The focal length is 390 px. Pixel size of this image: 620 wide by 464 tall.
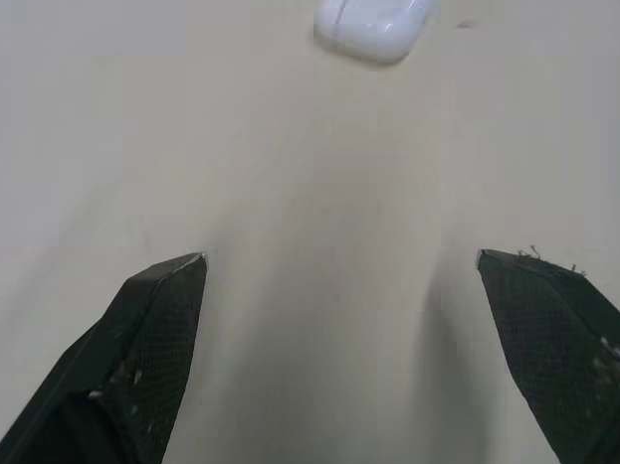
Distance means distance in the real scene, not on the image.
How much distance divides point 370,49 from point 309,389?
13.7 centimetres

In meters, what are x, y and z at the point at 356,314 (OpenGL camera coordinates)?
(0.014, -0.025, -0.117)

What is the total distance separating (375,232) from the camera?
130 millimetres

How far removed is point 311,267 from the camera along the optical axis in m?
0.123

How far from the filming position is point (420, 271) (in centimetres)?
12.1

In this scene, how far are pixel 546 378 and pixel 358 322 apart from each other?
52 millimetres

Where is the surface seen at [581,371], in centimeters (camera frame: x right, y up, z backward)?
(4.5, -2.3, -6.3)

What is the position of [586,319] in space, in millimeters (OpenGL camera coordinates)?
(46, -15, -63)

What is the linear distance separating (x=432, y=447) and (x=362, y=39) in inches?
5.97

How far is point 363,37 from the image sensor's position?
0.163 m

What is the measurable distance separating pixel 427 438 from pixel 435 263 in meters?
0.049

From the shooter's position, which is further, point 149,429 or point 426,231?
point 426,231

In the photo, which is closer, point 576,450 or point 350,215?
point 576,450

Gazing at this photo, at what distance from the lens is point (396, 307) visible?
0.118 meters

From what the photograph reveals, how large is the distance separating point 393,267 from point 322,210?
30 mm

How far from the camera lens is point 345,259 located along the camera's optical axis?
12.5cm

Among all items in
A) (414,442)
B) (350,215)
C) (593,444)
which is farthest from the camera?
(350,215)

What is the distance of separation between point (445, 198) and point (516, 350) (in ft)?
0.202

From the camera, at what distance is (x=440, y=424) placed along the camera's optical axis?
0.332 ft

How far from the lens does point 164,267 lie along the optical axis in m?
0.083

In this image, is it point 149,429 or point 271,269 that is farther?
point 271,269

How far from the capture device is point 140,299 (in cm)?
7.0

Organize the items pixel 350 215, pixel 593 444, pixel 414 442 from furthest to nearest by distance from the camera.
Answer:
pixel 350 215
pixel 414 442
pixel 593 444
